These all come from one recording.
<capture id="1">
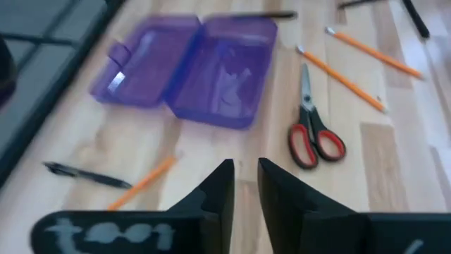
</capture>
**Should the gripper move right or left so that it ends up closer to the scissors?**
right

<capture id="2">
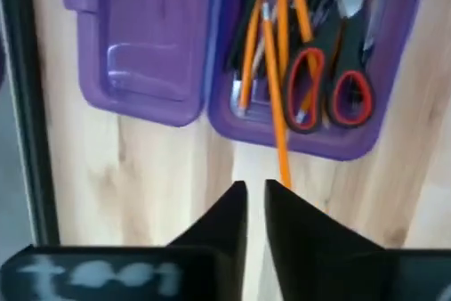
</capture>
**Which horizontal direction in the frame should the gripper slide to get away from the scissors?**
left

